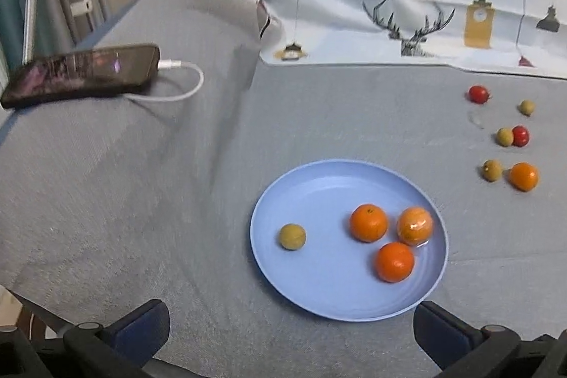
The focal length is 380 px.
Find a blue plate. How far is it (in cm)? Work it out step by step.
Location: (328, 277)
Endpoints: (250, 240), (446, 240)
Size in pixels = 446 - 250 = 196 px
Physical size ≈ 19.6 cm
Depth = focal length × physical size / size in pixels = 380 × 19.6 / 196 = 38.0 cm
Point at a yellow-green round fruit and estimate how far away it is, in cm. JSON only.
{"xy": [292, 236], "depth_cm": 36.2}
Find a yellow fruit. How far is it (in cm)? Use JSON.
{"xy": [491, 170], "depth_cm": 43.7}
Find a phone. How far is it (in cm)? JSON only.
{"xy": [117, 69], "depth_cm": 30.2}
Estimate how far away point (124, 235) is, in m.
0.25
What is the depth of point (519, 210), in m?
0.41
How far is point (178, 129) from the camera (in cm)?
34.7
